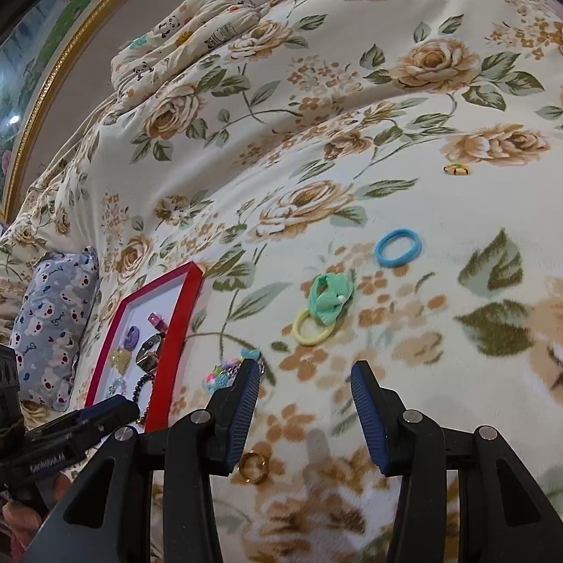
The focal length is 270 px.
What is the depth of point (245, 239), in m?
0.379
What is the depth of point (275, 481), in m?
0.141
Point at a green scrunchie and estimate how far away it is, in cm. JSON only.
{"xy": [325, 305], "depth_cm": 21.2}
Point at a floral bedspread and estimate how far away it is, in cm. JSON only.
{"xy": [258, 143], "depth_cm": 49.2}
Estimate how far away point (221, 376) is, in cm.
22.4
